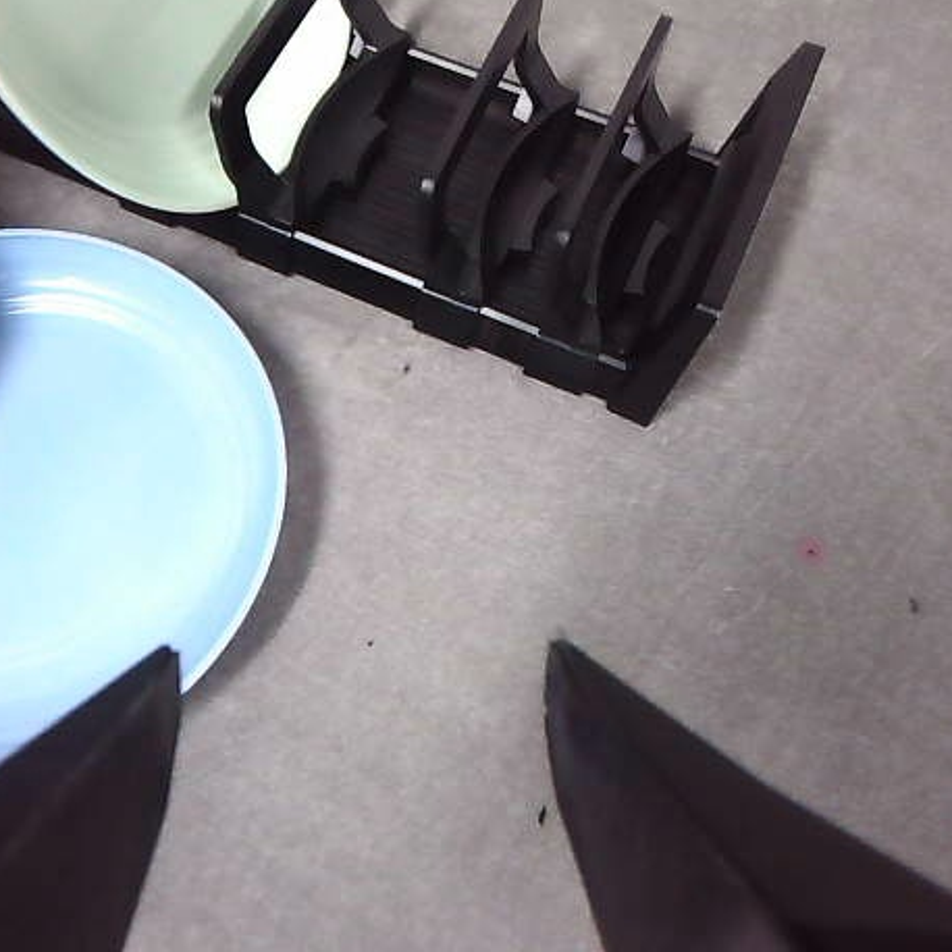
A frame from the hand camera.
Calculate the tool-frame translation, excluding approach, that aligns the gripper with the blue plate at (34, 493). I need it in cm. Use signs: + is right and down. -11.6, +6.4
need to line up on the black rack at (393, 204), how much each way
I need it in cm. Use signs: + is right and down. +1.5, -2.7
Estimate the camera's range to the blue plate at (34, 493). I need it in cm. 33.7
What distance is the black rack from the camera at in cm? 38.1
